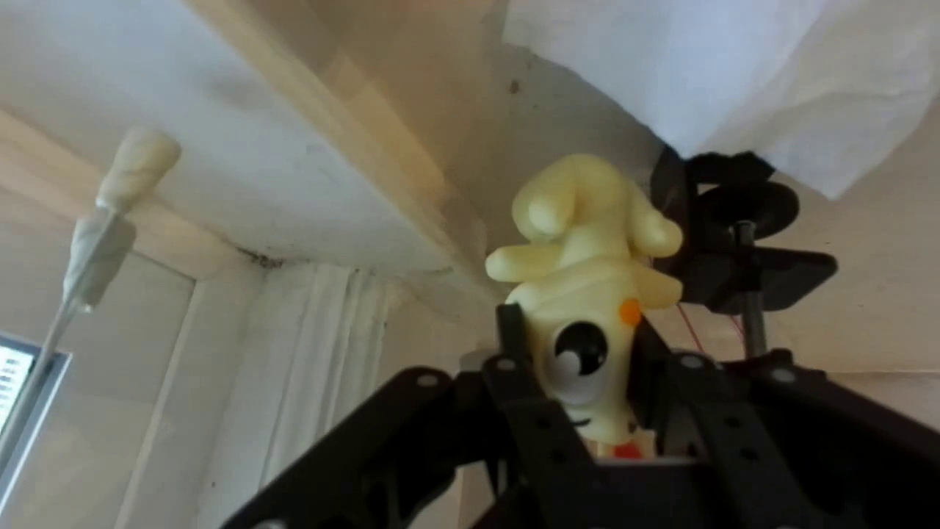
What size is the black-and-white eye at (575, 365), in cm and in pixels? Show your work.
True size ≈ 2.3 cm
Endpoints: (574, 404), (578, 322)
Apparent size = √((578 − 574)² + (404 − 322)²) = 82 px
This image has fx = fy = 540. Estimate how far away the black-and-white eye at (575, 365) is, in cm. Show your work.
Distance = focal length × true size ÷ apparent size = 540 × 2.3 ÷ 82 = 15.1 cm
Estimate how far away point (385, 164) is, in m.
0.180
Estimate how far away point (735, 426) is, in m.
0.096
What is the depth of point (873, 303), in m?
0.364
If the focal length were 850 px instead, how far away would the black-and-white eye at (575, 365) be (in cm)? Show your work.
Distance = focal length × true size ÷ apparent size = 850 × 2.3 ÷ 82 = 23.8 cm
